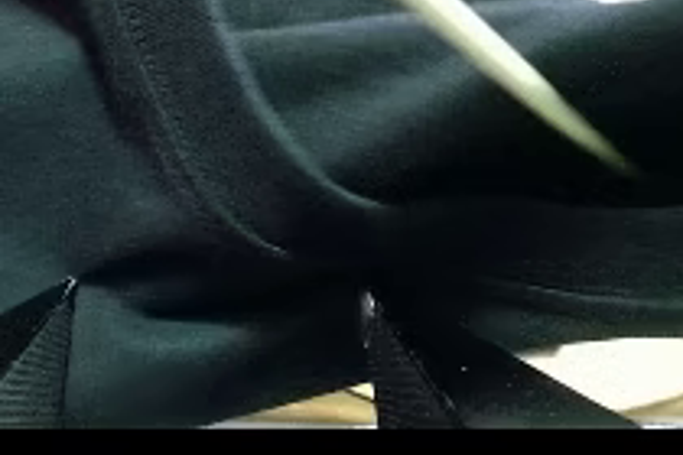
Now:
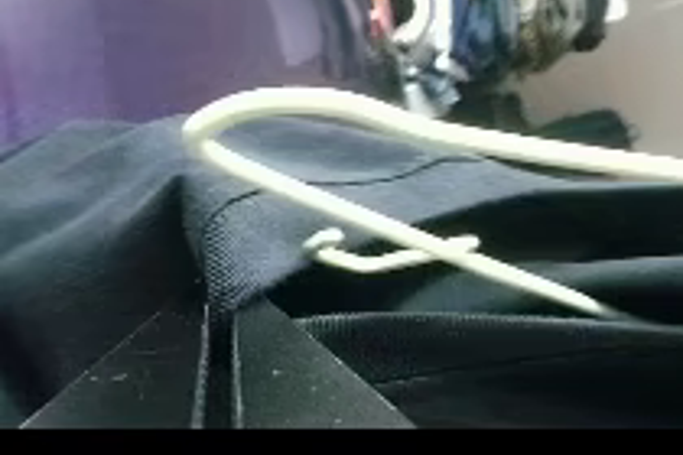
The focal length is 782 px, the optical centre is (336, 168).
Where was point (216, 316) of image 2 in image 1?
on the gripper
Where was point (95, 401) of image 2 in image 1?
on the gripper
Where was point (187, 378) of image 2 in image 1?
on the gripper
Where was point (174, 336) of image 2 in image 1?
on the gripper
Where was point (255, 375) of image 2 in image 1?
on the gripper
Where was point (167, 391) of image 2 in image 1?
on the gripper
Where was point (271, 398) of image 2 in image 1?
on the gripper
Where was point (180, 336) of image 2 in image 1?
on the gripper
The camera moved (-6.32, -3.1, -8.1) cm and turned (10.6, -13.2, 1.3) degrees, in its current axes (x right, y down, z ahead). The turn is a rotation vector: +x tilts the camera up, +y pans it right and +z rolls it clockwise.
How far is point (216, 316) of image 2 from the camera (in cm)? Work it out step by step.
Same point in image 1: it moves with the camera, so can't triangulate
Estimated depth ~ 14.7 cm
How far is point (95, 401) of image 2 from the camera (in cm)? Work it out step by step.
Same point in image 1: it moves with the camera, so can't triangulate
Estimated depth ~ 10.5 cm
